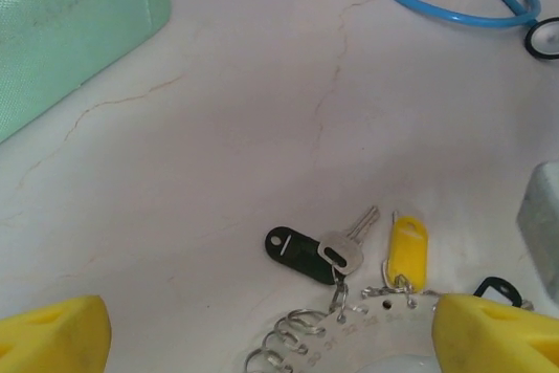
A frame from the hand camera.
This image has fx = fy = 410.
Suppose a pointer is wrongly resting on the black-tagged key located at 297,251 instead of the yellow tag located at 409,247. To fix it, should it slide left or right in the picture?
Right
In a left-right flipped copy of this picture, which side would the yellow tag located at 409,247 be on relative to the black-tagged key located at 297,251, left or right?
Left
